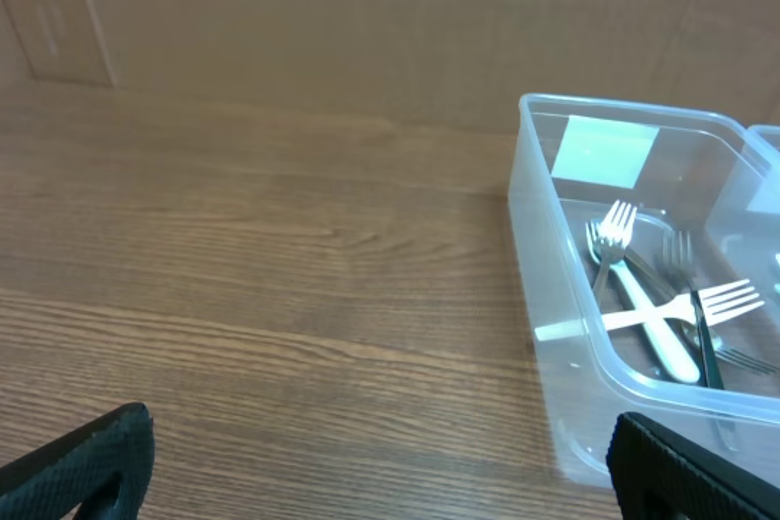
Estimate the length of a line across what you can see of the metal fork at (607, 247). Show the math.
Real size ≈ 3.0 cm
Opposite edges: (591, 240), (623, 255)
Size in the image = √((623 - 591)² + (255 - 240)²) = 35 px
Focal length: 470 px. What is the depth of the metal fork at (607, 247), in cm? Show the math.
Depth = focal length × real size / size in the image = 470 × 3.0 / 35 = 40.3 cm
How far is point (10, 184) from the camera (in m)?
0.432
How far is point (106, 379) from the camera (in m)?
0.278
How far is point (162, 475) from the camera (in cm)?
23.7
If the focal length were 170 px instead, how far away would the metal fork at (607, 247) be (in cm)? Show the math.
Depth = focal length × real size / size in the image = 170 × 3.0 / 35 = 14.6 cm
